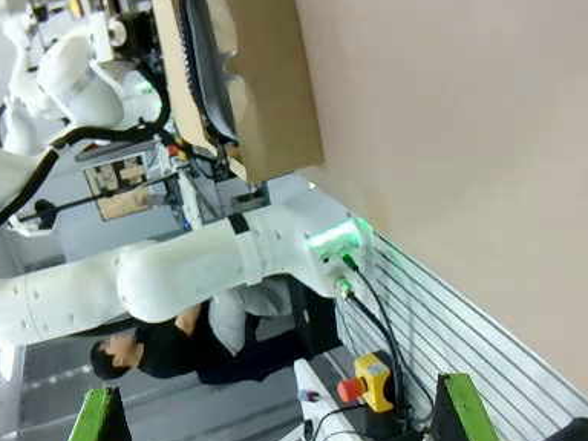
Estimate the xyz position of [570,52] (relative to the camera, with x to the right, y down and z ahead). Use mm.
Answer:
(129, -78, 229)

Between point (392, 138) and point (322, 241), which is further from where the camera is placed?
point (322, 241)

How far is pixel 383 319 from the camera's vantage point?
906mm

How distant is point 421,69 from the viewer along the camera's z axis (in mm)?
353

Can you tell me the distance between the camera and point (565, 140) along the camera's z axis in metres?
0.250

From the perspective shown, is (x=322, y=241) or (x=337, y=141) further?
(x=322, y=241)

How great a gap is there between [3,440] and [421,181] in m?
4.155

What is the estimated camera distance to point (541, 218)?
285 mm

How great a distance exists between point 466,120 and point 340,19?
16.5 cm

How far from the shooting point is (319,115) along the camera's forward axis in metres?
0.548

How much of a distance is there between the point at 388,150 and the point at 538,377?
0.314m

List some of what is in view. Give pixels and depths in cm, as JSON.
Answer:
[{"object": "box", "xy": [253, 45], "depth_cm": 50.9}]

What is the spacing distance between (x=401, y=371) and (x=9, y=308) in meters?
0.644

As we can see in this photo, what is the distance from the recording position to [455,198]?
363 millimetres

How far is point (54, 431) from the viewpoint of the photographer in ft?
12.049

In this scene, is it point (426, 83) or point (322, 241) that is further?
point (322, 241)

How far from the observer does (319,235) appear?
878 mm

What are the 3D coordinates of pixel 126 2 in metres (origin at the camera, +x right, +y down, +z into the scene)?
(-0.641, -0.866, 2.001)
